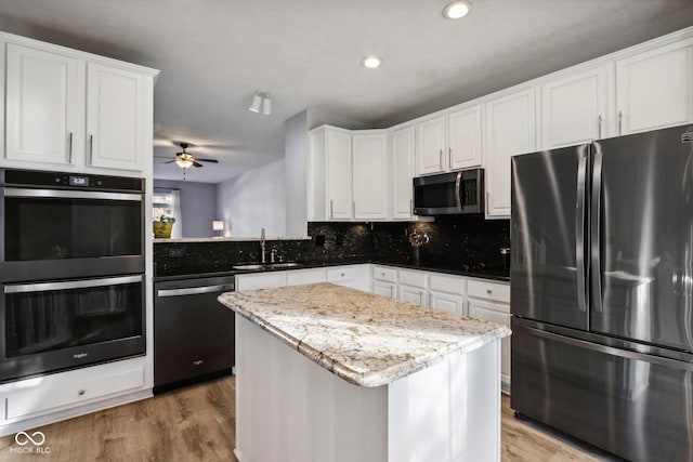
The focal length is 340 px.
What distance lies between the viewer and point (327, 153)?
379 centimetres

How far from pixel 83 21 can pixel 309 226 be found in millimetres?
2600

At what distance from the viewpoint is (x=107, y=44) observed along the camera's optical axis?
2441 mm

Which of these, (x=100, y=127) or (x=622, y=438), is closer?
(x=622, y=438)

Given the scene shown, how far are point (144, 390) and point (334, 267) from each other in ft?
6.20

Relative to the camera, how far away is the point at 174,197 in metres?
9.01

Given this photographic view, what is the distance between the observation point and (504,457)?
1.87m

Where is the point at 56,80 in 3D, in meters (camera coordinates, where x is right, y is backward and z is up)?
(-1.87, -2.17, 0.97)

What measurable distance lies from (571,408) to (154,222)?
344 centimetres

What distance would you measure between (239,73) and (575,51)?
2722mm

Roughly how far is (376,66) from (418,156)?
1.05 m

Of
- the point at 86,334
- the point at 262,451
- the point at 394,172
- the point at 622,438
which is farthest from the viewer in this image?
the point at 394,172

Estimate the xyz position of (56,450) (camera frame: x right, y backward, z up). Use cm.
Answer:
(-166, -193, -126)

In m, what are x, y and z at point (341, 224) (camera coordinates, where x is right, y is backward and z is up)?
(-0.06, -4.31, 0.08)

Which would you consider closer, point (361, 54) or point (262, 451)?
point (262, 451)

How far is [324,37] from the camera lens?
238 cm

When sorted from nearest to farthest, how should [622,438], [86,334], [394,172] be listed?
[622,438] → [86,334] → [394,172]

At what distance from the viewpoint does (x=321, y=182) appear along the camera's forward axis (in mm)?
3852

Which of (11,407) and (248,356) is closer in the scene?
(248,356)

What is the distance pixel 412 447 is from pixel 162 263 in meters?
2.83

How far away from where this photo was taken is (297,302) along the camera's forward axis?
5.16 ft

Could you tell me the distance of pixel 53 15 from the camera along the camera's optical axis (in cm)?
211

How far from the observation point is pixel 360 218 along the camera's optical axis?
3.95 metres
